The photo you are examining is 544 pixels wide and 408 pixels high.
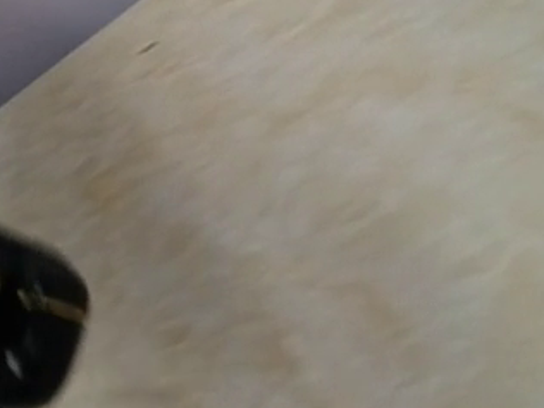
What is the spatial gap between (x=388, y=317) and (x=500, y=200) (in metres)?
0.08

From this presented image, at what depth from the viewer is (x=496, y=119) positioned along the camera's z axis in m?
0.46

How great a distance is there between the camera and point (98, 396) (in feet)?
1.53

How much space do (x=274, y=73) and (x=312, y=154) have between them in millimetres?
98

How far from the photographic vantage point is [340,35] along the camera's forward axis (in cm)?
58.1

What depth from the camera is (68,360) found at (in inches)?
9.29

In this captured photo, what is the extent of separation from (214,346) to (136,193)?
158mm

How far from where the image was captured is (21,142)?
703 millimetres

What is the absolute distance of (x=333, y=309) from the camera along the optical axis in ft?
1.41

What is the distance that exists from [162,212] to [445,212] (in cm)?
18.9

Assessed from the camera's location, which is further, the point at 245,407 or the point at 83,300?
the point at 245,407

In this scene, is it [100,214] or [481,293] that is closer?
[481,293]

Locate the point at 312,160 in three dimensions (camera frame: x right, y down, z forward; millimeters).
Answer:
(23, -25, 511)

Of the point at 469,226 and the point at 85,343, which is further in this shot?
the point at 85,343

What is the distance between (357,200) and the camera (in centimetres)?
47.2

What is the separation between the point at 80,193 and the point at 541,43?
32.2 cm

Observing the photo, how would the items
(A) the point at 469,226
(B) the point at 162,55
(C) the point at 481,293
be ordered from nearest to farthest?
1. (C) the point at 481,293
2. (A) the point at 469,226
3. (B) the point at 162,55

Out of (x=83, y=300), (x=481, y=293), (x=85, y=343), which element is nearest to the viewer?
(x=83, y=300)

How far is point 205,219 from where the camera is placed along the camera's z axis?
0.52 metres

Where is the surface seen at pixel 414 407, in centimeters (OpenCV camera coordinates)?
(6.2, 8.7, 37.2)

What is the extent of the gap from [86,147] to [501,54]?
31.0cm

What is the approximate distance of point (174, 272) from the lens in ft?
1.65

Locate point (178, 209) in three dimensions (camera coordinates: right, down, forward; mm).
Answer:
(-58, 3, 542)
